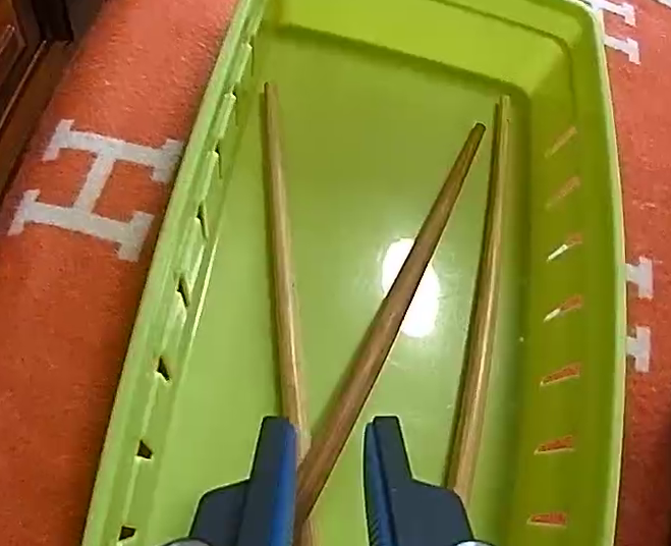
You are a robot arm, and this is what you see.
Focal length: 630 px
Q: Guess how far the point at [79, 166] is from the lens. (Unit: cm)
A: approx. 18.7 cm
Q: Seen from the camera, which is farther off, the point at [130, 372] or the point at [574, 229]?
A: the point at [574, 229]
Q: Depth to the point at [487, 298], please. (Unit: cm)
A: approx. 19.2 cm
Q: Depth reading at the point at [545, 284]? (Unit: cm)
A: approx. 18.8 cm
Q: distance from the point at [487, 298] to the point at [79, 166]? (Unit: cm)
A: approx. 13.6 cm
Q: Let me know the depth of the point at [557, 244]. (Unit: cm)
A: approx. 18.8 cm
